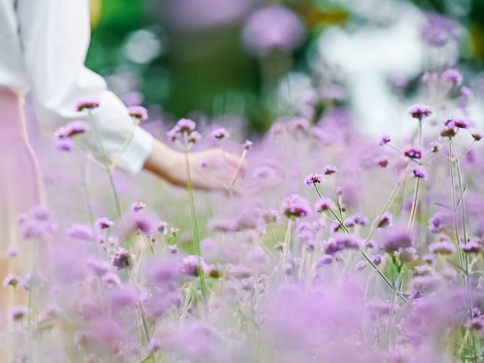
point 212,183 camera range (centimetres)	187
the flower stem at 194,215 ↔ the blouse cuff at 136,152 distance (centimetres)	27
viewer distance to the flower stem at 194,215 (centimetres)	163
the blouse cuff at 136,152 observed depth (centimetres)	186
